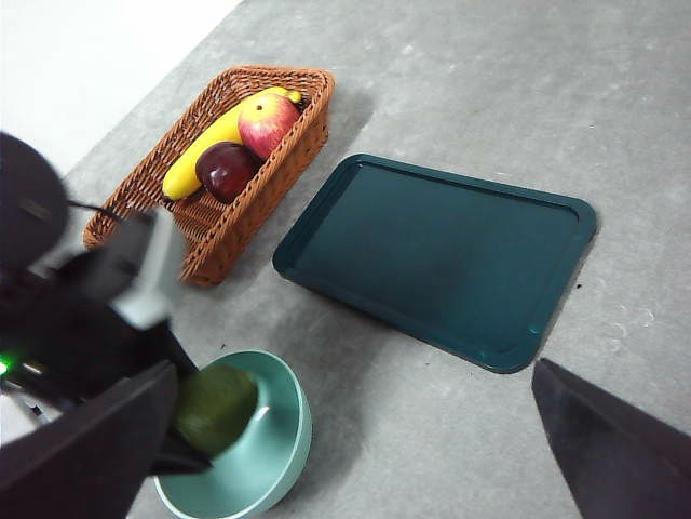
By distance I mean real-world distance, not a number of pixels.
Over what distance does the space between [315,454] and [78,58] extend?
0.68 meters

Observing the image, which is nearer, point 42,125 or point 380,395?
point 380,395

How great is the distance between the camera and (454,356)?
1.214ft

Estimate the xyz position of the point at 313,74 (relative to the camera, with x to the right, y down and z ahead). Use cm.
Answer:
(-4.5, -20.5, 54.3)

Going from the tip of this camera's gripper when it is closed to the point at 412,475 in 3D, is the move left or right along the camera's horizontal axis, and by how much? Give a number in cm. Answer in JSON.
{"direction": "right", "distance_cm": 3.9}

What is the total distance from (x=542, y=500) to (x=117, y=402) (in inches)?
11.24

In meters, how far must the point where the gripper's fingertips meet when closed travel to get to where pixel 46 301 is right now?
0.17

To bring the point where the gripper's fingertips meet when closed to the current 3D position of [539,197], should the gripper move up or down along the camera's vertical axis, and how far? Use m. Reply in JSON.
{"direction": "up", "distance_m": 0.081}

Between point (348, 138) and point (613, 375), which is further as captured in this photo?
point (348, 138)

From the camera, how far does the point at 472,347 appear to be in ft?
1.20

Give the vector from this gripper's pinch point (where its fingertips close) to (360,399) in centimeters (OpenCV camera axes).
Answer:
(0.4, 8.0, 25.5)

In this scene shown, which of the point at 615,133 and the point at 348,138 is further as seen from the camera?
the point at 348,138

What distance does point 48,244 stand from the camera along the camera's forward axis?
21.7cm

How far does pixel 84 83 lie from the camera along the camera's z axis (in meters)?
0.74

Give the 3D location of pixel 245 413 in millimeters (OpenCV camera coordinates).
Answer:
(-65, 93, 292)

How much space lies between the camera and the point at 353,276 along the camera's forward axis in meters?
0.44

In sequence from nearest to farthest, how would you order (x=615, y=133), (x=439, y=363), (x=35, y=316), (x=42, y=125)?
(x=35, y=316)
(x=439, y=363)
(x=615, y=133)
(x=42, y=125)

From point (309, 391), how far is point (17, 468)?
1.086 feet

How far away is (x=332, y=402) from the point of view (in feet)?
1.26

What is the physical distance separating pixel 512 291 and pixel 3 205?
324 mm

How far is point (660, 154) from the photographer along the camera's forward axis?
1.321 feet

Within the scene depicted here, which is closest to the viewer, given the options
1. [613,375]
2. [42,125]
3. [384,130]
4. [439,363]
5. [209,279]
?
[613,375]

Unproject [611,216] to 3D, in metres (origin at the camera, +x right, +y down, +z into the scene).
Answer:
(0.203, -0.033, 0.387)

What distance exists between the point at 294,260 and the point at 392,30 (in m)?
0.36

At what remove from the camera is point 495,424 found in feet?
1.09

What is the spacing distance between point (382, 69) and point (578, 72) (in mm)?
229

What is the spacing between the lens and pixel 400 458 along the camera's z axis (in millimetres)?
343
